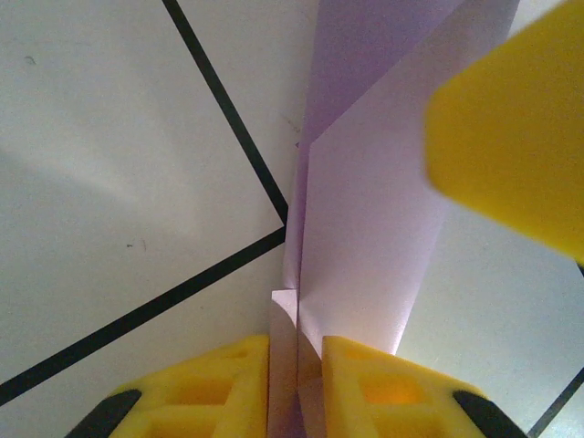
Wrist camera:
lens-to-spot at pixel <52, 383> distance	7.9 cm
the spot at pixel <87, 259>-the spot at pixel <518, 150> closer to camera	the spot at pixel <518, 150>
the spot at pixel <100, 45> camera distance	9.4 cm
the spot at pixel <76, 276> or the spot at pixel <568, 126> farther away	the spot at pixel <76, 276>
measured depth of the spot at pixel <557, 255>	13.8 cm
